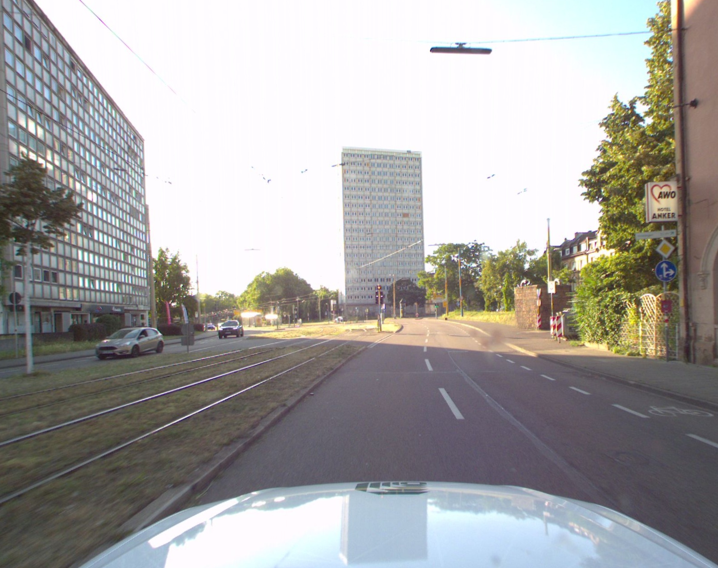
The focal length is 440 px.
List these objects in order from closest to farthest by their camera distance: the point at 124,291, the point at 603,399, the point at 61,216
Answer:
1. the point at 603,399
2. the point at 61,216
3. the point at 124,291

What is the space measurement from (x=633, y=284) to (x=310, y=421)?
17.1 m

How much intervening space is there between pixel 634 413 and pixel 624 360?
734 cm

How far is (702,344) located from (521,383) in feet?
17.9

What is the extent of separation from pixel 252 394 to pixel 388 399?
8.41 ft

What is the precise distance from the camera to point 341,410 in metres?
7.34

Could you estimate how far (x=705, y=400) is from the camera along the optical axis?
6.94m

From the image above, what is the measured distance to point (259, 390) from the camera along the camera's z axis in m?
8.63

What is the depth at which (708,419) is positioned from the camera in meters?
6.00

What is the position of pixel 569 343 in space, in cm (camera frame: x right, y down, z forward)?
(993, 275, 1976)

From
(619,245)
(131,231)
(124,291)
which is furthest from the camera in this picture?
(131,231)

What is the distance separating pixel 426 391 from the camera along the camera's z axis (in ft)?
30.1

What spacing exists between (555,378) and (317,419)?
267 inches

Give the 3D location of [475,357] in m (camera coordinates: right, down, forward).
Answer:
(4.46, 2.76, 16.12)

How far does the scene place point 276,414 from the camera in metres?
6.75

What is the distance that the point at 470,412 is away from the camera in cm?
690

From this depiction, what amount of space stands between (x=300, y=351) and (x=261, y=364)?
4.95m

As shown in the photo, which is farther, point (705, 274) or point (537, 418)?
point (705, 274)

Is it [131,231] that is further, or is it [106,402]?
[131,231]

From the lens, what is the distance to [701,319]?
11083mm

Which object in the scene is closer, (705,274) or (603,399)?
(603,399)

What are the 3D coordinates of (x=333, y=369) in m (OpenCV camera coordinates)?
(-0.69, 2.42, 12.29)

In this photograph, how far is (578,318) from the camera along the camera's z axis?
18418 mm
